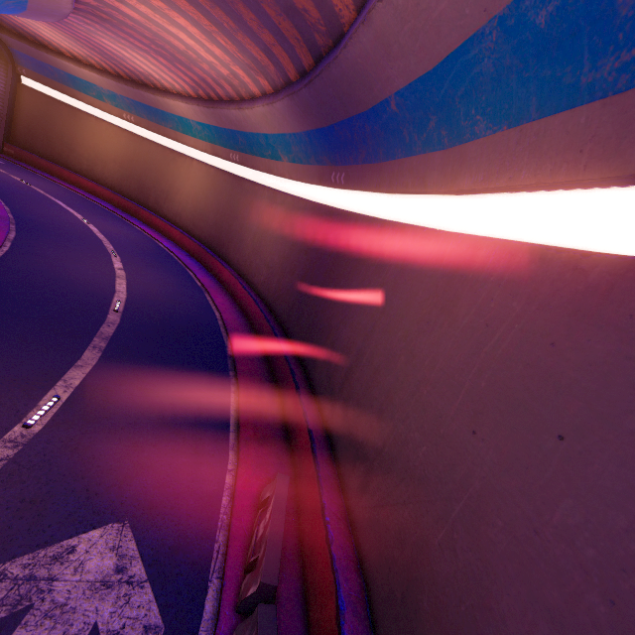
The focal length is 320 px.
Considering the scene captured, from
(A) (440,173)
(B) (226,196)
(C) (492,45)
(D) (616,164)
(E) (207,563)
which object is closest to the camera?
(D) (616,164)

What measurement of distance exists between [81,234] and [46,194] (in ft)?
34.1

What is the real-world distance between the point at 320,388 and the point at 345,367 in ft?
5.33

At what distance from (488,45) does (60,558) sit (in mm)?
10934

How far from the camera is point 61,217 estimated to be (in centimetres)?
2283

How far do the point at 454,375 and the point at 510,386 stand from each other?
3.62ft

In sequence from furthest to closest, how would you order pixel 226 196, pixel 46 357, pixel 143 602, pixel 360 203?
pixel 226 196, pixel 360 203, pixel 46 357, pixel 143 602

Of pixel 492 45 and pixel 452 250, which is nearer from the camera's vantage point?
pixel 492 45

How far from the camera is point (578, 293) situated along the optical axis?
3791 millimetres

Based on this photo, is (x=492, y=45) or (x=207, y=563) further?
(x=207, y=563)

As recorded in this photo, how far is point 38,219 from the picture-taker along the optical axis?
20.5 m

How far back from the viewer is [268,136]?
750 inches

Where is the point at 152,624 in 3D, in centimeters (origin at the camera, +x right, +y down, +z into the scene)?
(-265, 493, 510)

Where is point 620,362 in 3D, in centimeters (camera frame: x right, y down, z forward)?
(298, 44, 312)

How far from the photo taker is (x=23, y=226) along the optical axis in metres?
18.3

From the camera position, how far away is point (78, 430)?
777 centimetres

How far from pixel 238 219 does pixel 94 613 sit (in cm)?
2270

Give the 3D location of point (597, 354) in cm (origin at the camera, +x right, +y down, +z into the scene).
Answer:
(296, 39, 335)

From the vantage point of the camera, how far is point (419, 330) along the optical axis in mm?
6762

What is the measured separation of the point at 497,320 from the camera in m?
4.88

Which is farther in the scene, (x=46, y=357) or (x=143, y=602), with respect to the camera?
(x=46, y=357)

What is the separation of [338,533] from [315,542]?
25.7 inches

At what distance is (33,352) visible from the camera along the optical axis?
9516 millimetres
